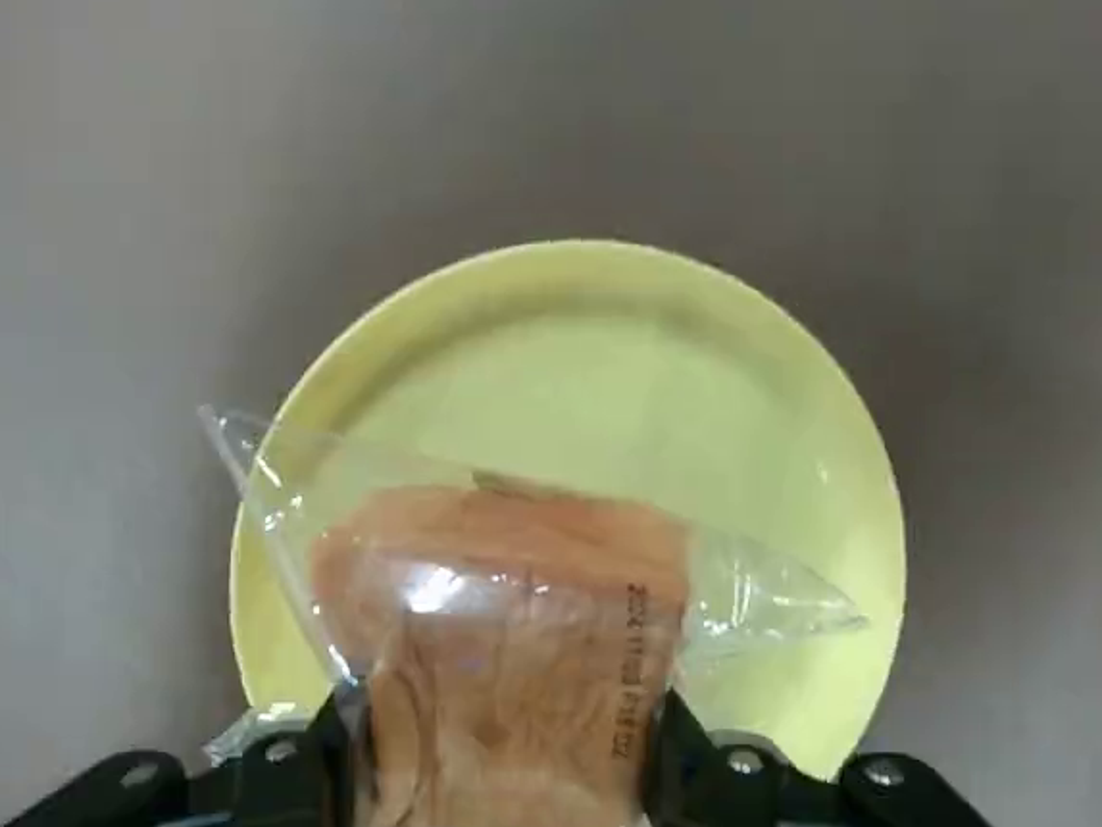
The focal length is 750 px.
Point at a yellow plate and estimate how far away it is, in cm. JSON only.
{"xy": [620, 370], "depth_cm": 21.4}
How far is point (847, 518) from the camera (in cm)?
21.8
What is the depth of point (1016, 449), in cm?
23.7
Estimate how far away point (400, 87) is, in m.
0.208
